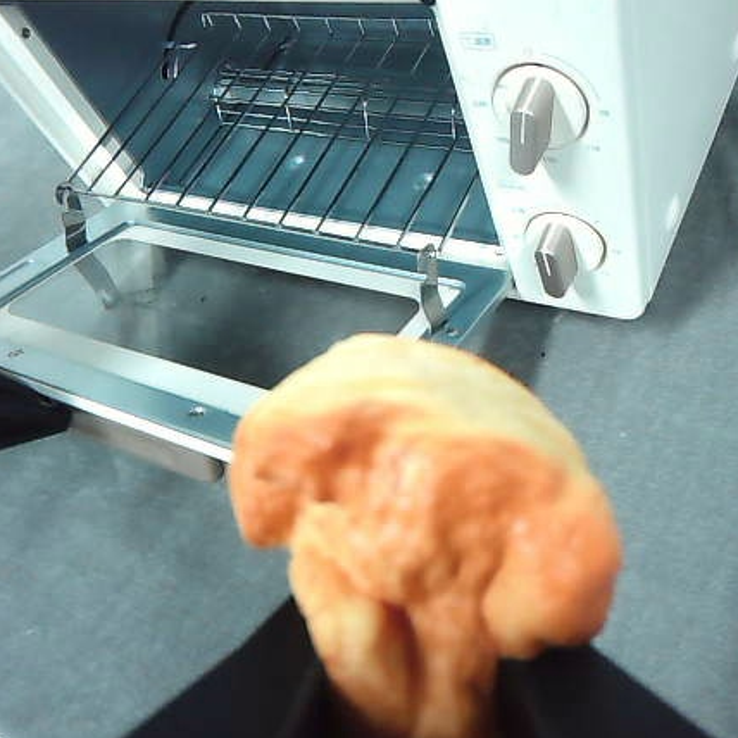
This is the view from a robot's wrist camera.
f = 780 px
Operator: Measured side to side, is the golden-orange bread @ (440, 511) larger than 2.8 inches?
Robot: no
